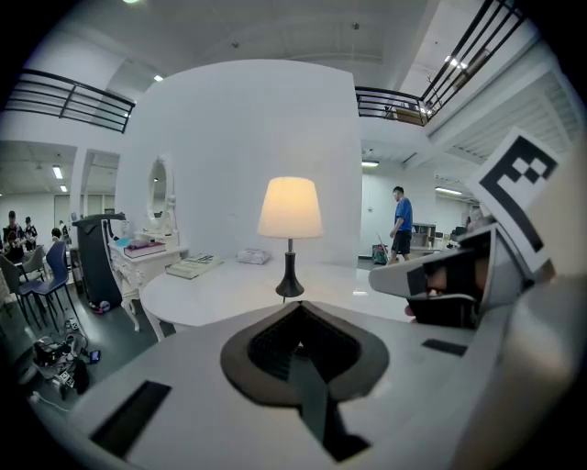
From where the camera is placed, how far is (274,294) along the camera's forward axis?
0.437m

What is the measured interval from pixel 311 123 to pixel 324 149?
0.187 metres

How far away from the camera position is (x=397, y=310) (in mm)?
317

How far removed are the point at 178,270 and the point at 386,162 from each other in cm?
412.1

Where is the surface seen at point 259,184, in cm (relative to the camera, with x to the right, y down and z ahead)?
(-21.1, -29.5, 78.2)

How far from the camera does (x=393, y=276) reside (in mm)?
104

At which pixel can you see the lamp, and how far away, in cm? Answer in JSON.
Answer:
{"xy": [291, 209], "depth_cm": 35.6}

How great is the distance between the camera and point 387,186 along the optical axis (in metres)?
2.927

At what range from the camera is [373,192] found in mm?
3027

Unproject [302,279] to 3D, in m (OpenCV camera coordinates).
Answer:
(0.030, 0.188, 0.556)

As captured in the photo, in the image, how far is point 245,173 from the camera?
2.599 ft

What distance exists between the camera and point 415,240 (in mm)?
2804

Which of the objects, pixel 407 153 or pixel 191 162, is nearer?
pixel 191 162

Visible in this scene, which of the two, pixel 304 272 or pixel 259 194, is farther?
pixel 259 194

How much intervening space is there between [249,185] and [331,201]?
48.8cm

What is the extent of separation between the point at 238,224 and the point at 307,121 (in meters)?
0.755

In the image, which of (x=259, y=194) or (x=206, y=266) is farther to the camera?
(x=259, y=194)

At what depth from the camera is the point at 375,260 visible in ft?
9.737
